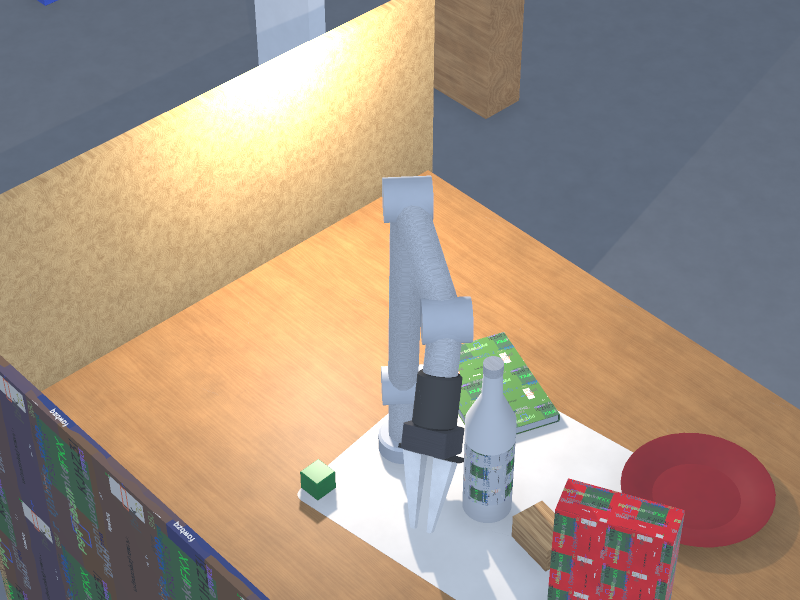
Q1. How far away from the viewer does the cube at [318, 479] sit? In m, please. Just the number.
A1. 2.66

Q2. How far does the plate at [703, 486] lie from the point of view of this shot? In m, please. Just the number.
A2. 2.70

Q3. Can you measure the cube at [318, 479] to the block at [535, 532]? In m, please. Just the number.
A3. 0.35

